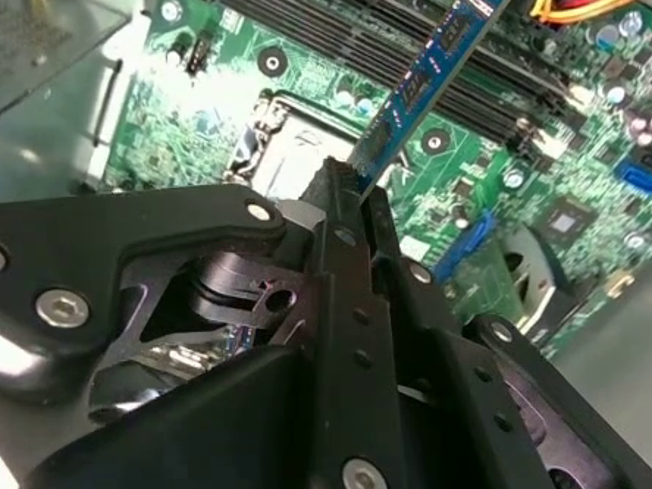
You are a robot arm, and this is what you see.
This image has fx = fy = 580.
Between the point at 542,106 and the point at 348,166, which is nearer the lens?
the point at 348,166
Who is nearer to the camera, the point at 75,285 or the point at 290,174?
the point at 75,285
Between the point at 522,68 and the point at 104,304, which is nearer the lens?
the point at 104,304
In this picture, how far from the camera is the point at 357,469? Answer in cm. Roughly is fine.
7 cm
